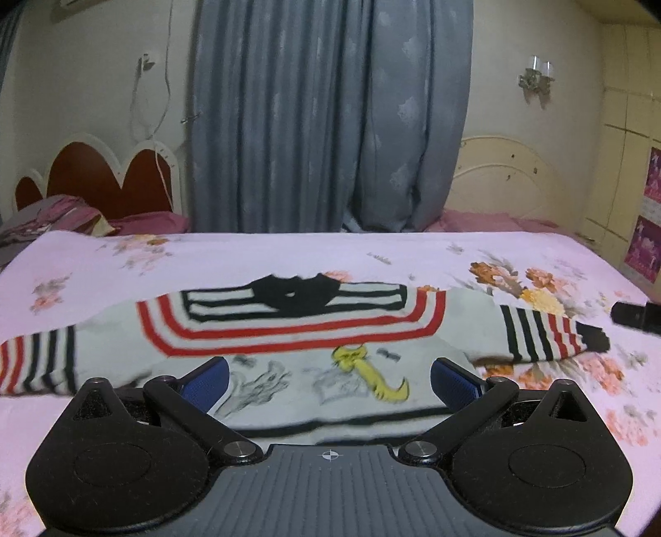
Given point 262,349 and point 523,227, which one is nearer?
point 262,349

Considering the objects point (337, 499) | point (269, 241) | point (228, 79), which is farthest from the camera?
point (228, 79)

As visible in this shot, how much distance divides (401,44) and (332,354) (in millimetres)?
1694

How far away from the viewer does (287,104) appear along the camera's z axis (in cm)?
138.9

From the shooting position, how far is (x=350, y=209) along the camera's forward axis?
1.802 m

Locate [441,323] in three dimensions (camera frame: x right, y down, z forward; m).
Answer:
(0.175, 0.062, 0.459)

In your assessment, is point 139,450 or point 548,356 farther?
point 548,356

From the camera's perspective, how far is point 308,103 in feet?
4.575

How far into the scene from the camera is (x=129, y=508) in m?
0.035

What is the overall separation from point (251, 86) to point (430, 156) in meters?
1.083

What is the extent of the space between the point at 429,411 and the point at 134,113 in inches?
75.06

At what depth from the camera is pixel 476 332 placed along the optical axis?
1.454 feet

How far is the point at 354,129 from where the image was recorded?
4.953ft

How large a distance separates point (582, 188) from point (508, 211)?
0.953m

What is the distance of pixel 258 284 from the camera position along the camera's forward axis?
0.517 meters

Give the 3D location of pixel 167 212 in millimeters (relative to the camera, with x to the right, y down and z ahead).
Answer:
(-927, -410, 1529)

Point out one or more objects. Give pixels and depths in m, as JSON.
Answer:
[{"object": "striped sweater", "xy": [297, 330], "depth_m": 0.425}, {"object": "pink floral bed", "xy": [248, 251], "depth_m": 0.629}]

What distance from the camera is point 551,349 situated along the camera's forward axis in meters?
0.406
